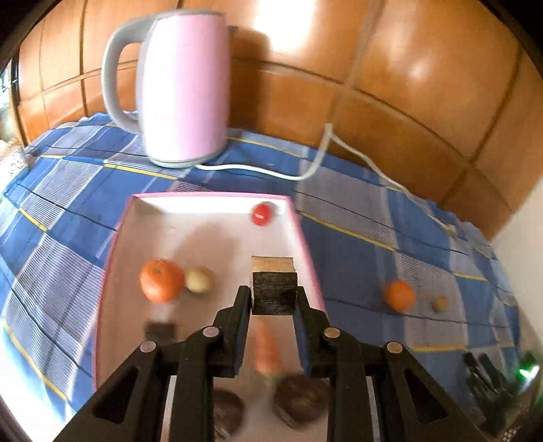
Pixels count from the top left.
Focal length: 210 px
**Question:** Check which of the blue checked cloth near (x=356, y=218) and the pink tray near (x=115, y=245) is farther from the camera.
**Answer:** I'd go with the blue checked cloth.

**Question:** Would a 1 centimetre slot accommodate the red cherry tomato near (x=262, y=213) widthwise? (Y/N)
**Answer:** N.

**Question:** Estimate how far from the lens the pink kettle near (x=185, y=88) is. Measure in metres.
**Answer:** It's 0.201 metres away.

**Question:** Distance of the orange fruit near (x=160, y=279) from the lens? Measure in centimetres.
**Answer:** 14.7 centimetres, roughly.

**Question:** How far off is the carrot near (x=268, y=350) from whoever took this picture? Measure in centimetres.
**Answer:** It's roughly 14.6 centimetres from the lens.

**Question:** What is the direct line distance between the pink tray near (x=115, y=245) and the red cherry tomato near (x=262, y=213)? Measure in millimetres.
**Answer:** It comes to 162 millimetres.

